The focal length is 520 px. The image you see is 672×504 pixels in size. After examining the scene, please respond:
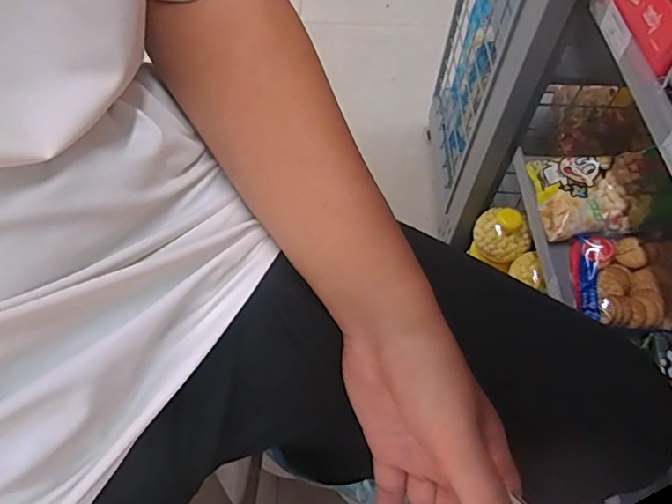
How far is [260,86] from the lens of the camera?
0.29 metres

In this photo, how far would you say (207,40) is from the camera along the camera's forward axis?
0.928ft

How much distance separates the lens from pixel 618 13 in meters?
0.43

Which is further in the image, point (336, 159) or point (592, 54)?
point (592, 54)

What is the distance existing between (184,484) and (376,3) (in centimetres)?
154.2

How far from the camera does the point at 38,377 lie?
21.6 centimetres

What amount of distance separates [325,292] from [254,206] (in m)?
0.07

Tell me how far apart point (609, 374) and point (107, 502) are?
1.171 ft

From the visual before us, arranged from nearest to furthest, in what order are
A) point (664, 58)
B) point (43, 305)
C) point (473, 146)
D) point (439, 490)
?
point (43, 305) → point (439, 490) → point (664, 58) → point (473, 146)

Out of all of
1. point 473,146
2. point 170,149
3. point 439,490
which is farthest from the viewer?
point 473,146

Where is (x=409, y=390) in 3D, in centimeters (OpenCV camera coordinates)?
(3.7, 7.0, 26.9)

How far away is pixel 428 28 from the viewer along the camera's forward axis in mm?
1488

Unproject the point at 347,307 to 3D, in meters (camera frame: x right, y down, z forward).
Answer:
(0.006, 0.031, 0.293)

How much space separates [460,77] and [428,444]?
2.591ft

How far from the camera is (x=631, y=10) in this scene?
0.42m

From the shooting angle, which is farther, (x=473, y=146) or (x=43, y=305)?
(x=473, y=146)

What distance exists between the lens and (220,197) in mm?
321

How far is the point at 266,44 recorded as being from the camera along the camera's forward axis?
0.29m

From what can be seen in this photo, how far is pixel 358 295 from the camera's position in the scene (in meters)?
0.28

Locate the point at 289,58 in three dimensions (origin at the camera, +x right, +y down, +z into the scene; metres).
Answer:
(-0.027, -0.114, 0.298)

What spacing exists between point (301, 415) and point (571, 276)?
1.192 feet

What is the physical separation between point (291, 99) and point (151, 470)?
21.3 centimetres

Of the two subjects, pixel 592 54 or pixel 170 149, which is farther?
pixel 592 54
